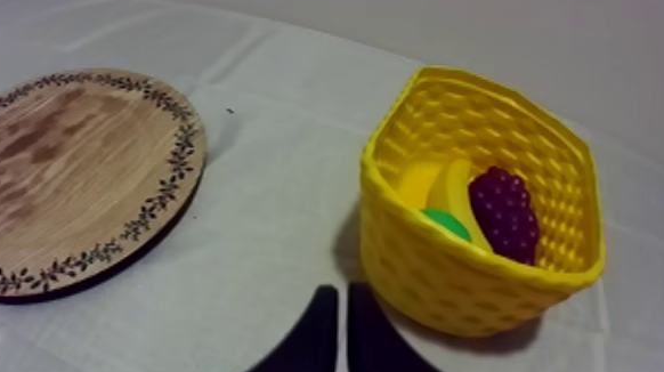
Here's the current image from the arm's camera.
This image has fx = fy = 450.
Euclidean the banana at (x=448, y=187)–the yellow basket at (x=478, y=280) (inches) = 5.8
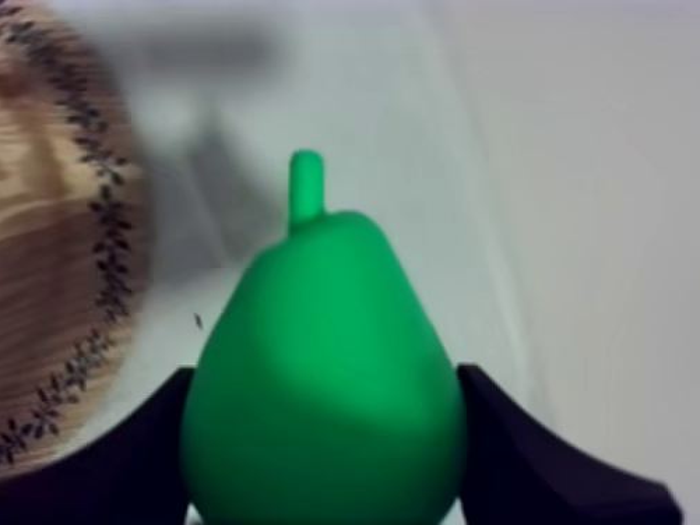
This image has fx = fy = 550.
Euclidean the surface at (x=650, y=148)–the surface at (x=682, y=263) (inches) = 3.2
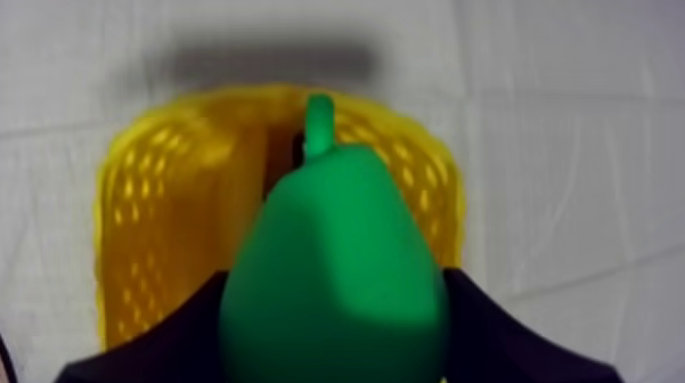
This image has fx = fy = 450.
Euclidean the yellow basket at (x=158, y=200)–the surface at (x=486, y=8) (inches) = 11.3
